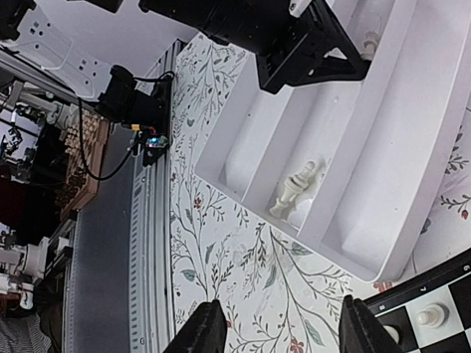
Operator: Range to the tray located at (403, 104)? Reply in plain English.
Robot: The tray located at (403, 104) sits about 27.1 cm away.
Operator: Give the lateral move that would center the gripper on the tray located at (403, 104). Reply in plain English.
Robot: Something like 10.8 cm to the right.
